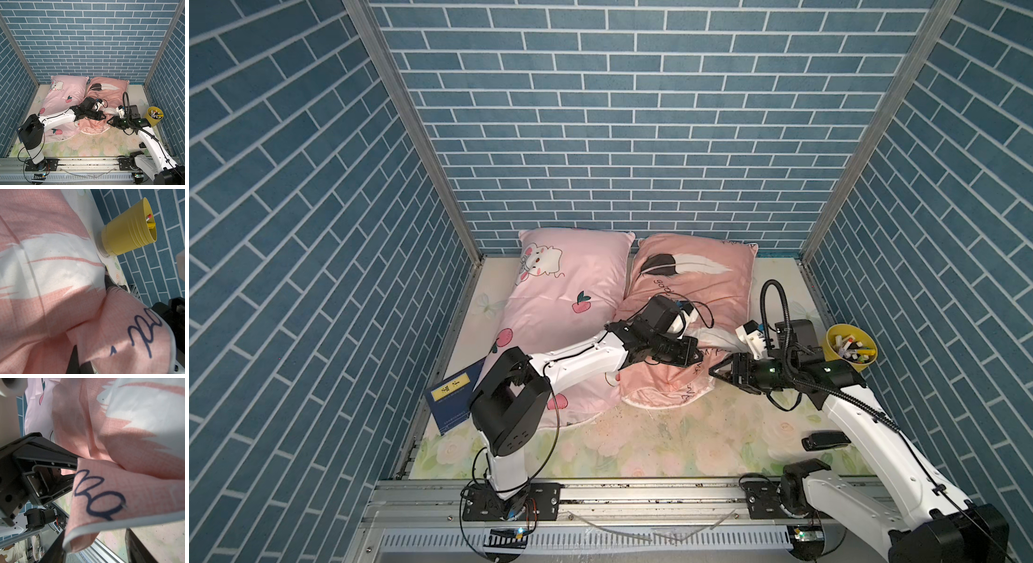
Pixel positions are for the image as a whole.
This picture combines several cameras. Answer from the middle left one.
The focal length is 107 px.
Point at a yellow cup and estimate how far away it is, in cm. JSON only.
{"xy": [125, 237], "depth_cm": 31.8}
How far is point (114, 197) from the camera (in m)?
0.43
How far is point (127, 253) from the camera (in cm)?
50.2
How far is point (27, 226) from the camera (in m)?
0.09
